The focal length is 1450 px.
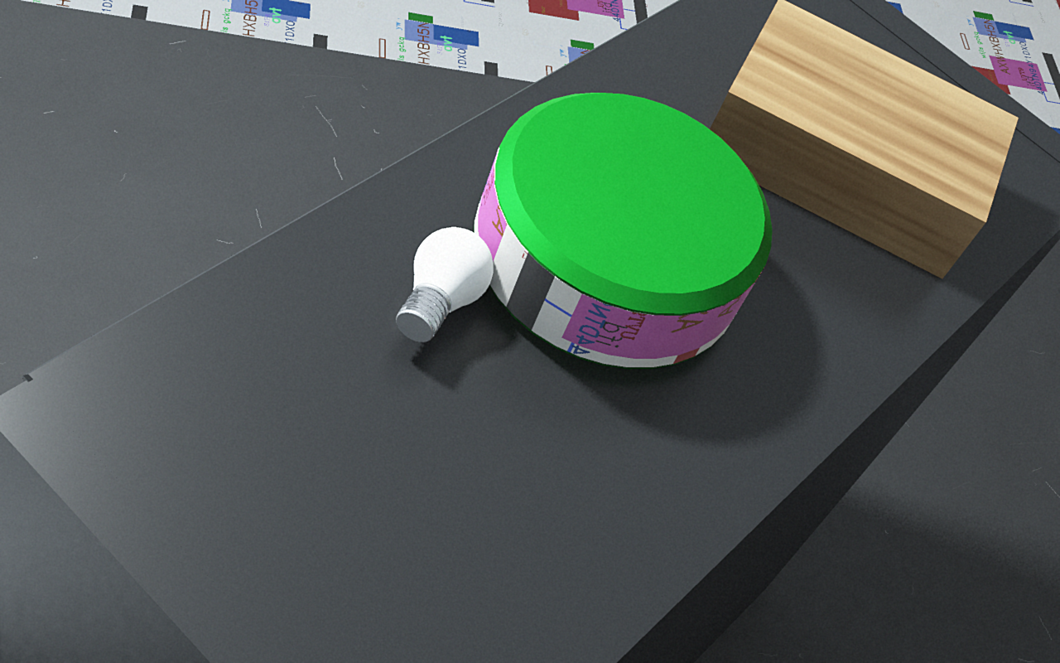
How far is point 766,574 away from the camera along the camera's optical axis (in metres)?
0.673

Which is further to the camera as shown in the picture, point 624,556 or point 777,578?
point 777,578

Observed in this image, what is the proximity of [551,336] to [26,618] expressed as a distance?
0.580ft

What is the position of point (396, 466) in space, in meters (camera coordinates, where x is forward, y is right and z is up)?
(0.385, -0.036, -0.036)

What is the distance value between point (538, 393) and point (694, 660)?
1.192 feet

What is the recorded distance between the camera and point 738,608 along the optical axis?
27.56 inches

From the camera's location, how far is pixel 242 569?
0.356 metres

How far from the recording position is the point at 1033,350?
0.957 meters

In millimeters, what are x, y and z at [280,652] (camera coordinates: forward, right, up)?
(346, -60, -77)

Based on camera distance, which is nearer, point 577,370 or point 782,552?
point 577,370

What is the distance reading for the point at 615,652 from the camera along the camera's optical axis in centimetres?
36.9

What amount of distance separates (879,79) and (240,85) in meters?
0.524

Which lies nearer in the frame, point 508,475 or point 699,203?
point 508,475

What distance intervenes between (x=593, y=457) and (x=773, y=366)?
0.236 feet

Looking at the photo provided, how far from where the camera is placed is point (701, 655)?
753mm

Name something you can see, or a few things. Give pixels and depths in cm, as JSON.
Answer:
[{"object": "block", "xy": [865, 138], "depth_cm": 47.0}]

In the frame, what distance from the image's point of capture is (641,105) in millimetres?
442

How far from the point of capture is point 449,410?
400 millimetres
